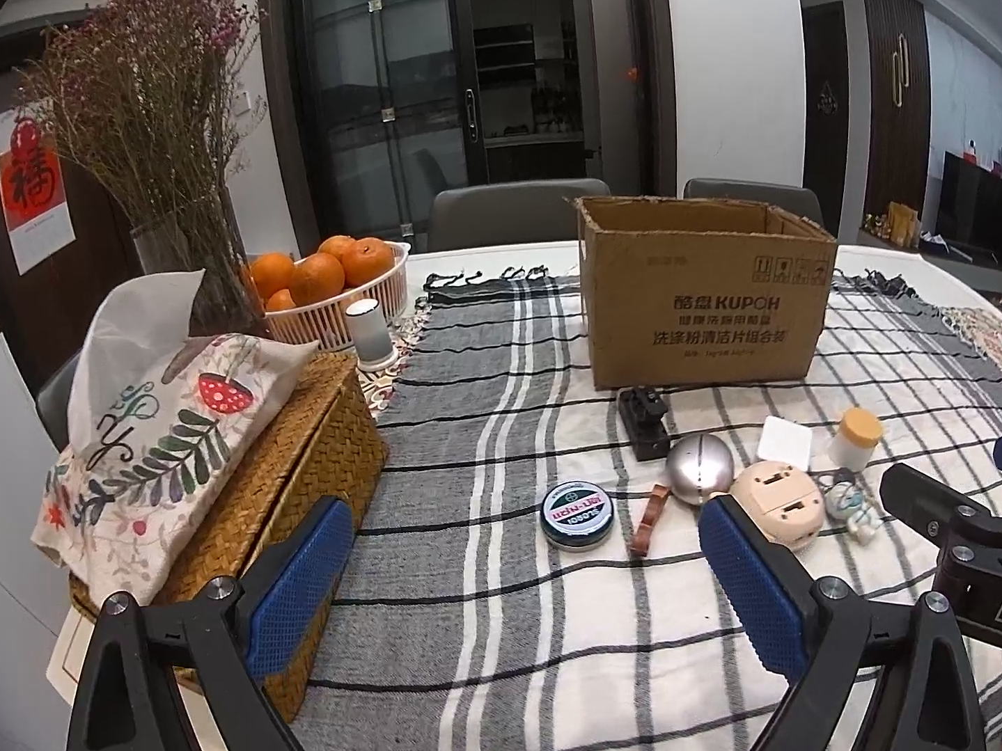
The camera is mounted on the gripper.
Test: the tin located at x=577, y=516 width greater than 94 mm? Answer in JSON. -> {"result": false}
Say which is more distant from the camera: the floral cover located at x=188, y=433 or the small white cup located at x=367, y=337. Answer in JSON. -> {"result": "small white cup"}
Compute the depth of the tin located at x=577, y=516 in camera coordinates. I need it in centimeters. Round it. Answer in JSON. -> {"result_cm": 26}
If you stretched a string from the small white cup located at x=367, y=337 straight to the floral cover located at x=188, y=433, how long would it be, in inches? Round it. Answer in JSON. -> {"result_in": 11}
